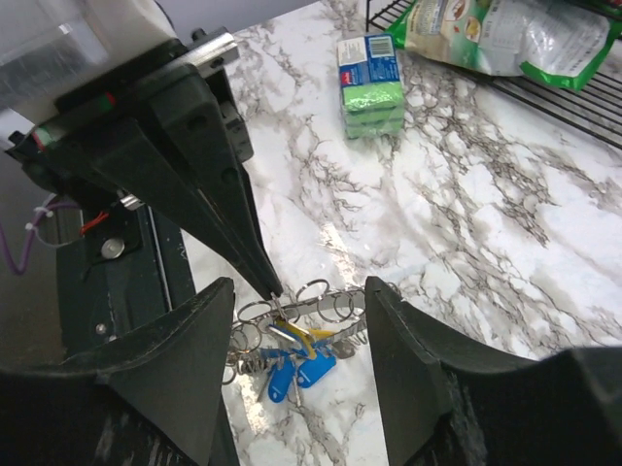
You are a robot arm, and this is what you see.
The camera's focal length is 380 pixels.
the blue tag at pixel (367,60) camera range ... 19.0 inches.
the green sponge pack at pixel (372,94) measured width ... 2.8 inches.
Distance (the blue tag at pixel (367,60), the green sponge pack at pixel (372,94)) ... 2.3 inches.
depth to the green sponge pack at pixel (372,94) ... 18.1 inches.
